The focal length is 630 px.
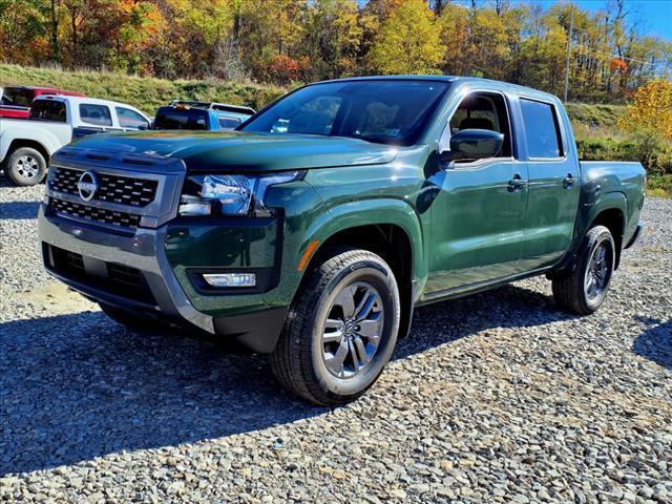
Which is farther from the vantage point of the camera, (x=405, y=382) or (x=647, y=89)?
(x=647, y=89)

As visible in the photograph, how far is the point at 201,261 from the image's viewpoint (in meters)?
2.88

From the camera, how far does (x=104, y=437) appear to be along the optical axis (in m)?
3.01

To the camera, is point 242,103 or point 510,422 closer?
point 510,422

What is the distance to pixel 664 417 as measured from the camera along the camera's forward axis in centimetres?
367

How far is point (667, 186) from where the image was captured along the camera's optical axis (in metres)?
24.1

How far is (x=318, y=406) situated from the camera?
11.5 feet

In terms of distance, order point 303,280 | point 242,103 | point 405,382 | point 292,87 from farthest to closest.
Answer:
1. point 292,87
2. point 242,103
3. point 405,382
4. point 303,280

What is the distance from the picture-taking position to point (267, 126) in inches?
179

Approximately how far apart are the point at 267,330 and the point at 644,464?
1.97m

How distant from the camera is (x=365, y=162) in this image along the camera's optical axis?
3.42 metres

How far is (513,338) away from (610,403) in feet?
3.98

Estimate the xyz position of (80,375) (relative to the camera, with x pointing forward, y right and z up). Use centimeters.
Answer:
(373, -152, -74)

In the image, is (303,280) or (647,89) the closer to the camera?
(303,280)

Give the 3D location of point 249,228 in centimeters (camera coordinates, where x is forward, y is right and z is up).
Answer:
(290, -40, 11)

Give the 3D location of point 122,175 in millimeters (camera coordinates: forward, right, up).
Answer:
(3074, -1048, 373)

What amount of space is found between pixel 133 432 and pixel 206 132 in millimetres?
1752

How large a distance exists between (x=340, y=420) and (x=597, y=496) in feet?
4.24

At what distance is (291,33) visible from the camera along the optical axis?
192 ft

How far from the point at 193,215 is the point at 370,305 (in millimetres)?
1158

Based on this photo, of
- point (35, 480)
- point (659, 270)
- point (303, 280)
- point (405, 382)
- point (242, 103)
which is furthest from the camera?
point (242, 103)

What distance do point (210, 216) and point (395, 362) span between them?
6.30 ft

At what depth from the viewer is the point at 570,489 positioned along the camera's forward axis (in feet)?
9.28
